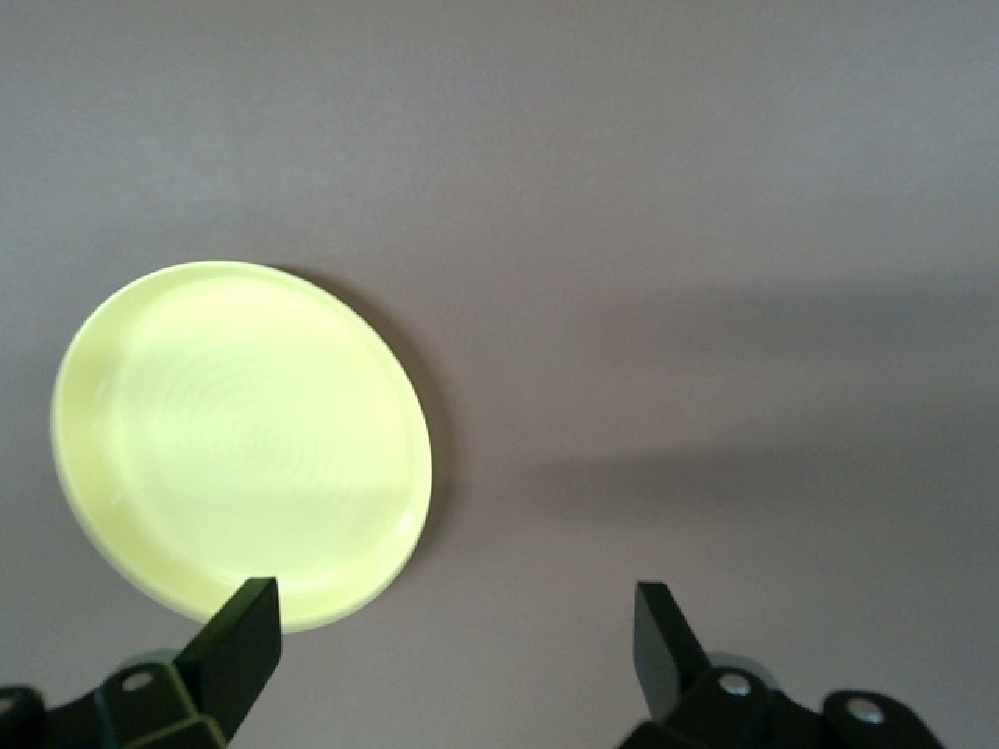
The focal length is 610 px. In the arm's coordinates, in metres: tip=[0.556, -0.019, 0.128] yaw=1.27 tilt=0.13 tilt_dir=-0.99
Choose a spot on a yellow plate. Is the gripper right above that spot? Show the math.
Yellow plate: pixel (241, 437)
Spot straight below the gripper: (501, 440)
Error right in the image: about -0.131 m
Error up in the image: about -0.001 m
Image right, in the arm's axes = (cos(yaw), sin(yaw)) = (cos(1.27), sin(1.27)) = (0.296, 0.955)
Image up, in the arm's axes = (-sin(yaw), cos(yaw)) = (-0.955, 0.296)
Move = error right * image right + error up * image up = -0.131 * (0.296, 0.955) + (-0.001) * (-0.955, 0.296) = (-0.038, -0.125) m
Goal = tip + move = (0.556, -0.019) + (-0.038, -0.125) = (0.518, -0.144) m
Distance to move = sqrt((-0.038)^2 + (-0.125)^2) = 0.131 m
Lined up (within 0.02 m)? 0.131 >= 0.02, so no
